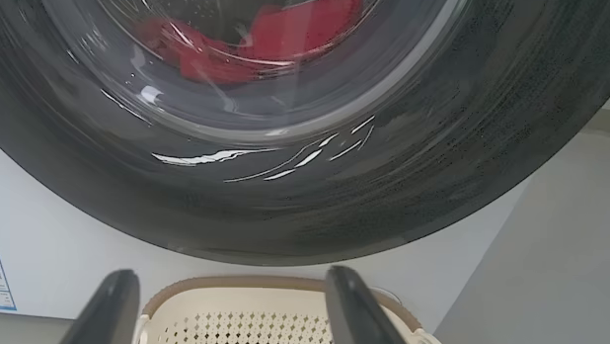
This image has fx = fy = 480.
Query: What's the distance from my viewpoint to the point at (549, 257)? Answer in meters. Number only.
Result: 0.947
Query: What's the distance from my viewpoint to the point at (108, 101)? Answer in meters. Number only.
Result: 0.398
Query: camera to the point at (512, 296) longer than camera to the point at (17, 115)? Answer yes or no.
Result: yes
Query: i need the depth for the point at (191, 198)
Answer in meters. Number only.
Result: 0.422
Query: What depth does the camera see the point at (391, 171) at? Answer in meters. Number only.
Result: 0.418
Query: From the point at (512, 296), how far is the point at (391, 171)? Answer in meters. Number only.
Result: 0.535
